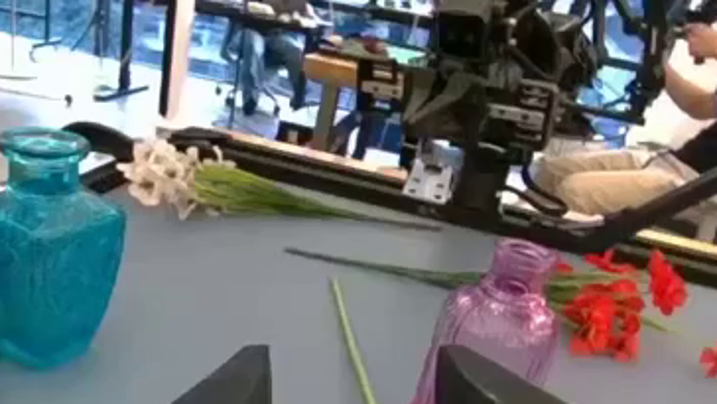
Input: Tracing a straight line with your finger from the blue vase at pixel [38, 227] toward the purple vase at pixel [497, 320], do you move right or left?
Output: right
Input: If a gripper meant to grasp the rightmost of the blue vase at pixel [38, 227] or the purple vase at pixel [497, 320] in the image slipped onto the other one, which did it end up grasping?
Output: the blue vase
